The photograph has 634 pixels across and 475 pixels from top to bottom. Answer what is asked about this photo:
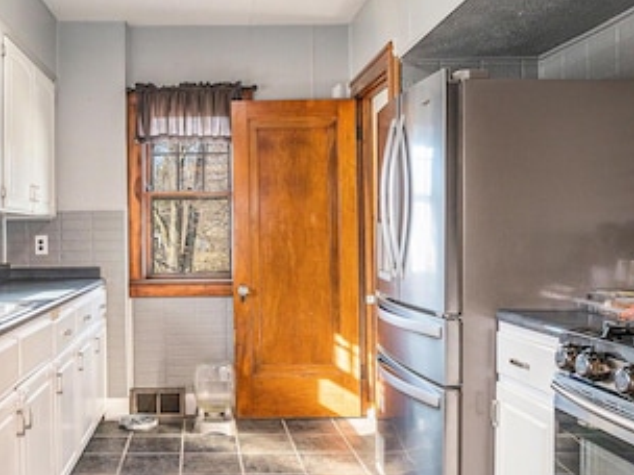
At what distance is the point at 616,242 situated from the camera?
8.75 ft

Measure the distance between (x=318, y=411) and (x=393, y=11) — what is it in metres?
2.41

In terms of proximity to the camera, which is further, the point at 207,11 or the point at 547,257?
the point at 207,11

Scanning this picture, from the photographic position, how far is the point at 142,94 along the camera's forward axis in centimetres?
444

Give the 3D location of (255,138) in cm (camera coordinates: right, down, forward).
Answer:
(-41, -63, 444)

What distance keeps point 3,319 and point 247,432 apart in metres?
2.31

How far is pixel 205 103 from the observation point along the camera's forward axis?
4.50 m

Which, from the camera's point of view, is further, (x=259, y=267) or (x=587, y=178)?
(x=259, y=267)

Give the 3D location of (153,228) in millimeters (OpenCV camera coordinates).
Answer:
(-1121, -65, 4617)

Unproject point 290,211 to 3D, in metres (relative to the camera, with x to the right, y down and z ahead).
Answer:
(-0.18, -0.16, 4.48)

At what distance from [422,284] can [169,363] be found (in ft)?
7.52

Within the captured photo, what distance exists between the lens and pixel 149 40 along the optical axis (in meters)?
4.55

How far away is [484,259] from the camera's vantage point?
2.61m

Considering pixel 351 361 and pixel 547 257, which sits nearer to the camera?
pixel 547 257

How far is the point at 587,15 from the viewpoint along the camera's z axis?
3.01m

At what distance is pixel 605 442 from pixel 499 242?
90cm

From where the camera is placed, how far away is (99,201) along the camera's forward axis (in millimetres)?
4357

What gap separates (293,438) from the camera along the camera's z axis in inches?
159

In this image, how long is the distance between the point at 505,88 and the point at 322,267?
6.94 ft

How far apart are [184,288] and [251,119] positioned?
1.18m

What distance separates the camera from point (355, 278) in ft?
14.8
